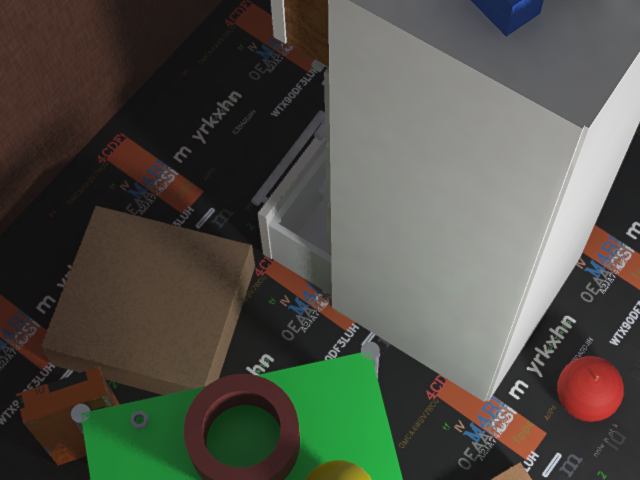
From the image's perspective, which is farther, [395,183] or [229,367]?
[229,367]

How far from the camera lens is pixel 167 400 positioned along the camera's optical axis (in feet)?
4.234

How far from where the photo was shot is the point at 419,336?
58.15 inches

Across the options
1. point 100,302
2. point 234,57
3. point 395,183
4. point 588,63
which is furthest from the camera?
point 234,57

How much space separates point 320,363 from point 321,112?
0.417m

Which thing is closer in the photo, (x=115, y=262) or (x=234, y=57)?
(x=115, y=262)

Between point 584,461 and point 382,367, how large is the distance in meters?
0.262

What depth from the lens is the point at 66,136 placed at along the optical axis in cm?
162.1

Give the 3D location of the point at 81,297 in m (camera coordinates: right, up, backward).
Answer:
(-0.283, -0.068, -1.518)

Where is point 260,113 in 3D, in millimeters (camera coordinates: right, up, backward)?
(-79, 168, -1694)

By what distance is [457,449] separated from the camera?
4.941 feet

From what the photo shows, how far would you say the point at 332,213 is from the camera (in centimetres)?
132.8

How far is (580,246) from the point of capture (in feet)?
4.925

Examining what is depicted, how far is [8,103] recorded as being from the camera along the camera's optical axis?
1.462 metres

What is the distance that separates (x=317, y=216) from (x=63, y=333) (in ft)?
1.151

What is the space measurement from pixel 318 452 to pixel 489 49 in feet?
1.620

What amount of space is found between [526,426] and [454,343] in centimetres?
16.8

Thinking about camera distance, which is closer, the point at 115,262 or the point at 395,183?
the point at 395,183

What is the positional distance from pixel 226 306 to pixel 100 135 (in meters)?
0.330

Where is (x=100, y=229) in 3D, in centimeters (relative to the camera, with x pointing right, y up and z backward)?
(-26.7, 1.3, -155.4)

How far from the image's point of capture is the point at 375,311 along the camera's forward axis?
1.497 m

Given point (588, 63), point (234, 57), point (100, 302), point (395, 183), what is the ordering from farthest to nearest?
1. point (234, 57)
2. point (100, 302)
3. point (395, 183)
4. point (588, 63)

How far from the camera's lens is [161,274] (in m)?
1.529
